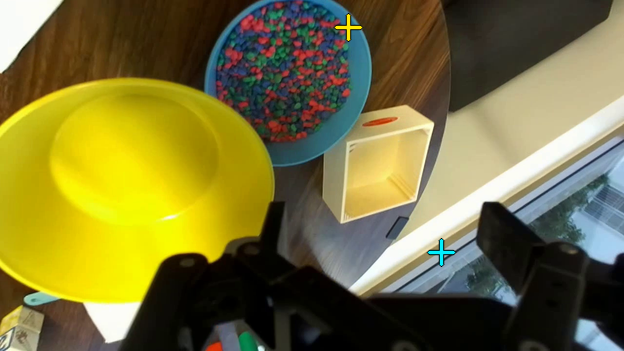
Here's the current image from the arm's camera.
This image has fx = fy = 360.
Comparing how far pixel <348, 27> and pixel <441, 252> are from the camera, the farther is pixel <441, 252>.
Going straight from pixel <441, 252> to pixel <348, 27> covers 1.008 m.
